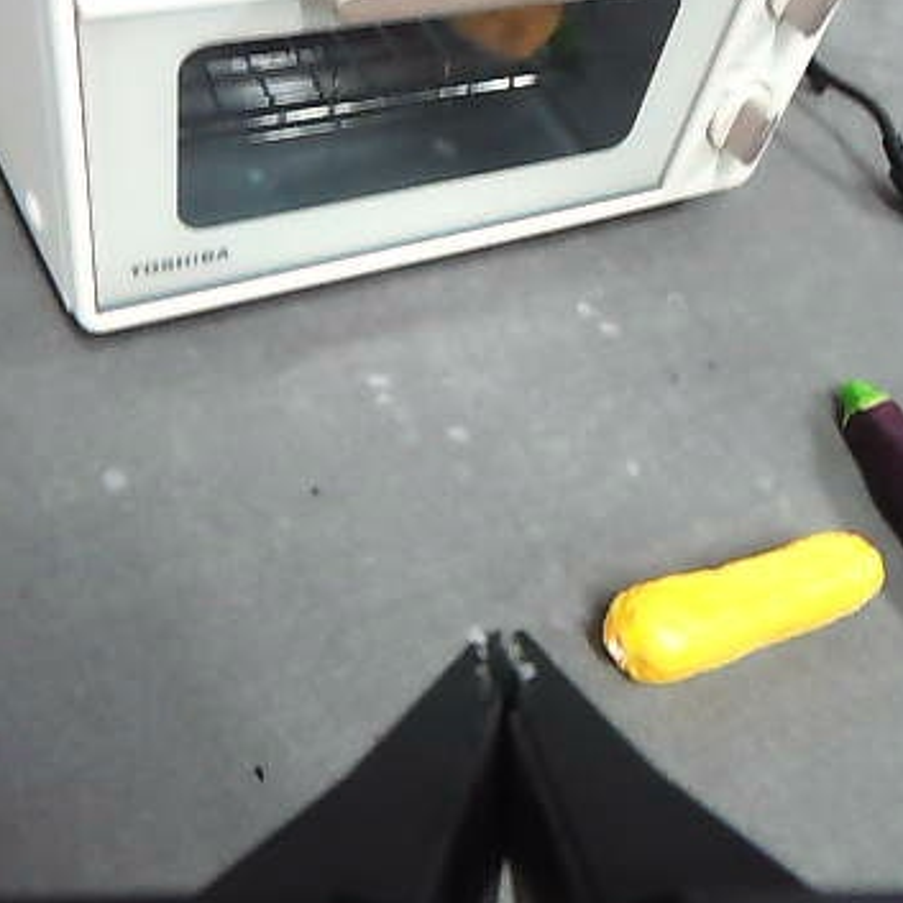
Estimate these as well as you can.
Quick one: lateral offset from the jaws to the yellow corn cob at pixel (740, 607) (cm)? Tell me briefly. Something like 9.2 centimetres to the right.
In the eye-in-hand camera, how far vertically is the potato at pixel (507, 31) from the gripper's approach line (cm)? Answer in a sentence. It's 6.0 centimetres up.
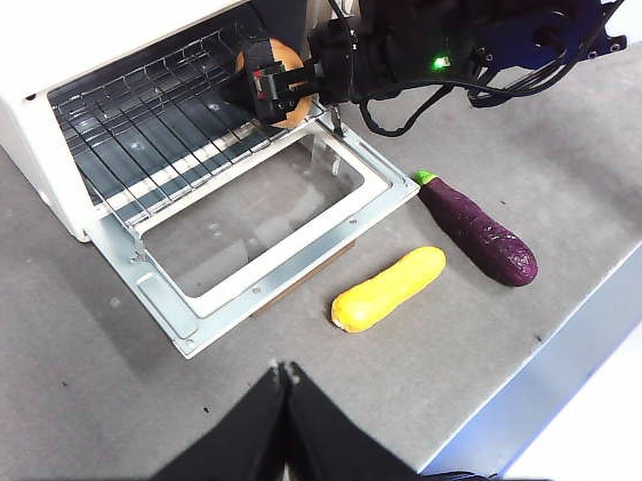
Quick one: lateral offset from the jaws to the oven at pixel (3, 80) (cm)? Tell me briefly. Something like 18.5 centimetres to the left.
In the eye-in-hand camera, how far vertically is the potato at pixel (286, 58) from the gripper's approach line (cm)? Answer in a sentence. It's 9.0 centimetres up.
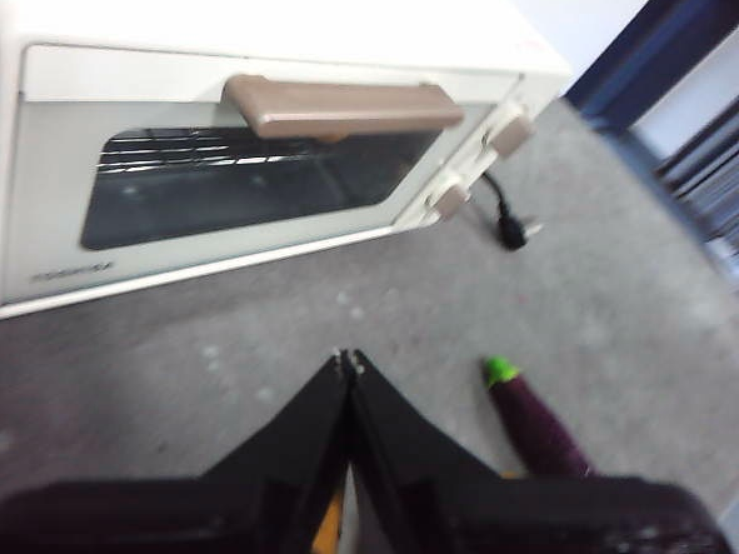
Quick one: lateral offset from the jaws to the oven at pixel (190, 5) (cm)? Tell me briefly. Something like 6.3 centimetres to the left.
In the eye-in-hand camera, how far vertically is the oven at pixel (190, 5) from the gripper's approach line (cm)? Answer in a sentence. It's 8.4 centimetres up.
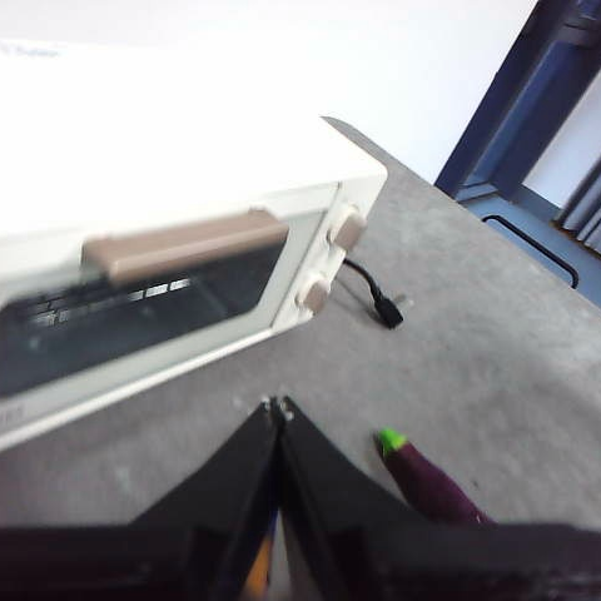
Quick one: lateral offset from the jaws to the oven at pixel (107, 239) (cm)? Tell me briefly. Something like 9.5 centimetres to the left.
